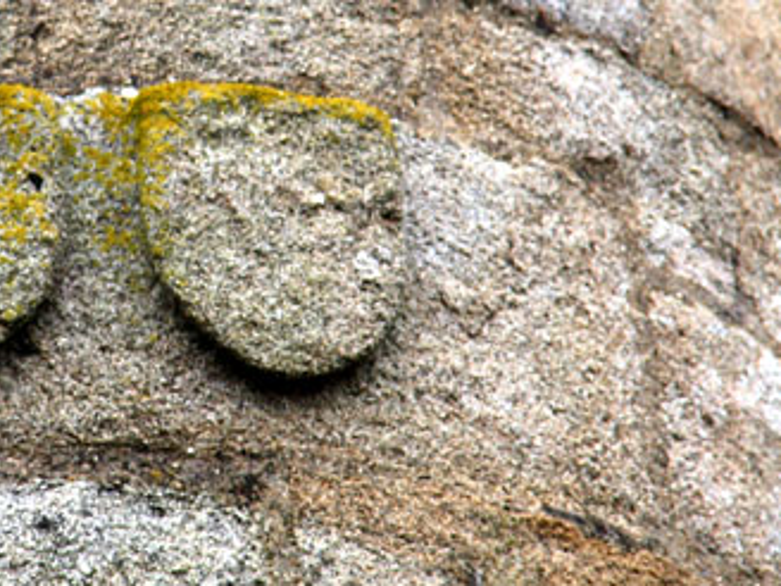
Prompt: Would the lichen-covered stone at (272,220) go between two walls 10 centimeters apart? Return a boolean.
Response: False

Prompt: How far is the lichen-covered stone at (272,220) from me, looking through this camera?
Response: 2.049 meters.

